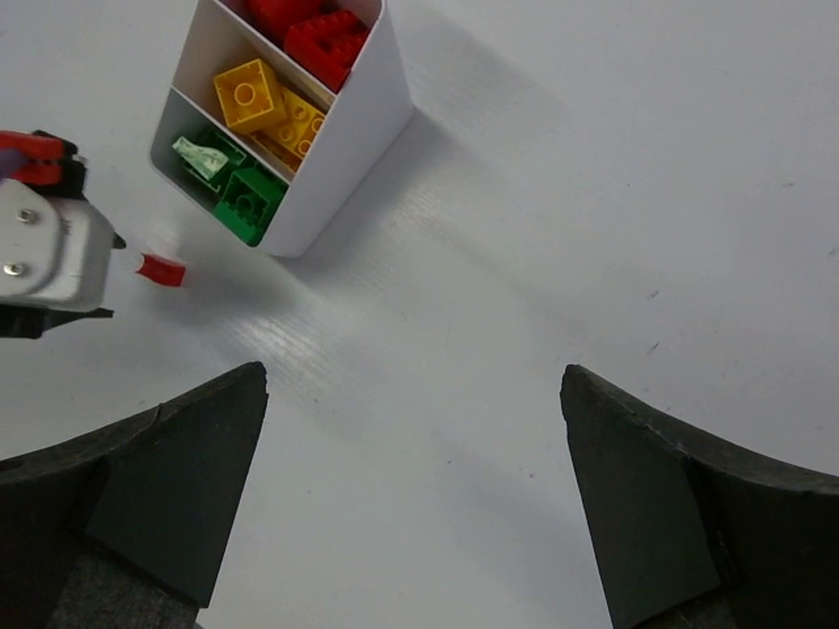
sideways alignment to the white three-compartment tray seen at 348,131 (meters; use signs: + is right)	-0.043
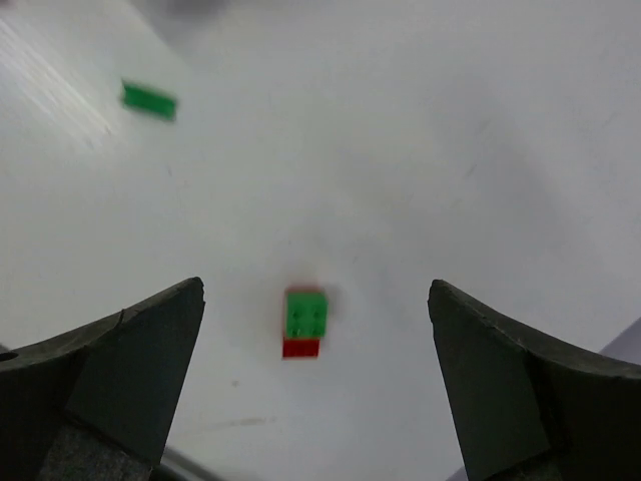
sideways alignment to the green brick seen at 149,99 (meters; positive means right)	-0.118
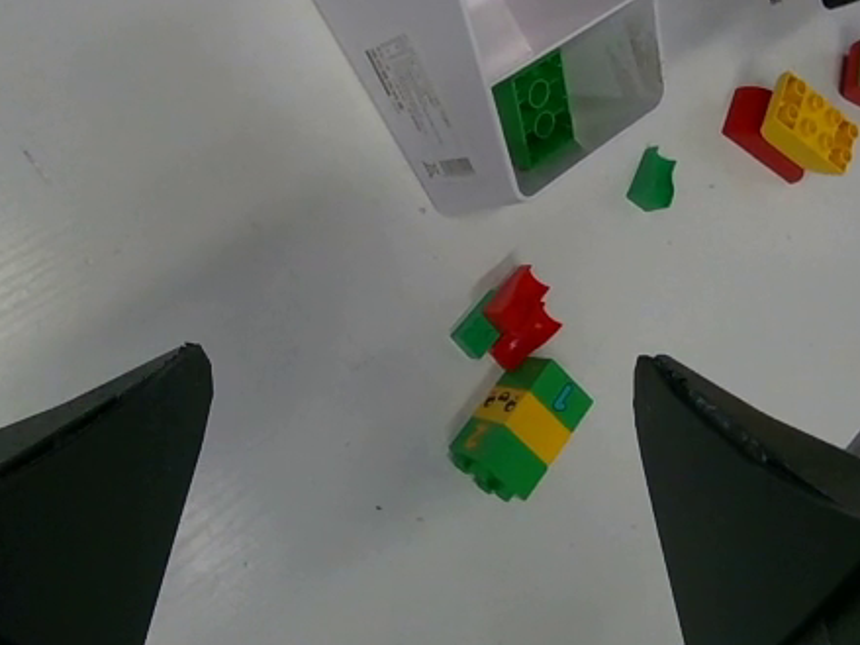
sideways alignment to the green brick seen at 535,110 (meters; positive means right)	0.043
